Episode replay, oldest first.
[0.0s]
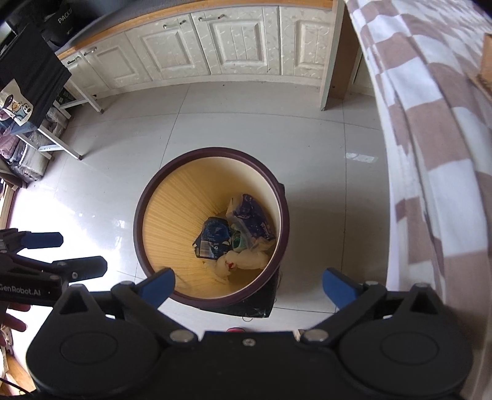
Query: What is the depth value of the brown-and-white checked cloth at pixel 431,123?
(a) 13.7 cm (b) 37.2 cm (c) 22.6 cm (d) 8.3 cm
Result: (d) 8.3 cm
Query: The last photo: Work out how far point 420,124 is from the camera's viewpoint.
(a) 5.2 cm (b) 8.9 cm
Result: (b) 8.9 cm
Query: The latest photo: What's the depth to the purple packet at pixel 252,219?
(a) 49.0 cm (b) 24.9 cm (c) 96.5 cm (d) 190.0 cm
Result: (a) 49.0 cm
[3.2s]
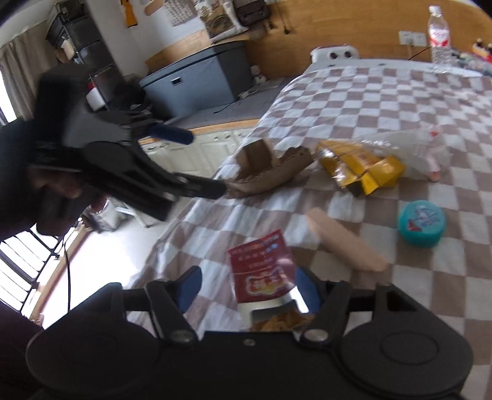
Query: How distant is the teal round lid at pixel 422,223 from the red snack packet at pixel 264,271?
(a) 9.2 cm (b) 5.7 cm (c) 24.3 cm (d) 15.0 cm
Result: (d) 15.0 cm
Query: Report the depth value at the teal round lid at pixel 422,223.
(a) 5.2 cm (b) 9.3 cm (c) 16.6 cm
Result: (c) 16.6 cm
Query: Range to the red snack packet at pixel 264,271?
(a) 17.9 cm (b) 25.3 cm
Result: (a) 17.9 cm
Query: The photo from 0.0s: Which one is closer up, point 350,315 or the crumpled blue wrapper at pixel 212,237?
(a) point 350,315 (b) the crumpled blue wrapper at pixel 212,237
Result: (a) point 350,315
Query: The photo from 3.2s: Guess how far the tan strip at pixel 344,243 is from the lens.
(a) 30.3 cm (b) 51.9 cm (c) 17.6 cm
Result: (c) 17.6 cm
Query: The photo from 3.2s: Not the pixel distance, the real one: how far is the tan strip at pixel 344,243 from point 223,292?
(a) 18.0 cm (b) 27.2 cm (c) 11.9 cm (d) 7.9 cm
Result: (c) 11.9 cm
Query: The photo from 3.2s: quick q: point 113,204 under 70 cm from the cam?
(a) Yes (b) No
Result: (b) No
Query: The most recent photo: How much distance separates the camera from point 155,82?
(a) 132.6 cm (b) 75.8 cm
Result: (a) 132.6 cm
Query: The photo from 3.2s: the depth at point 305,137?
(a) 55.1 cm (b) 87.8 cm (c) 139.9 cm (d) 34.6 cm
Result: (d) 34.6 cm
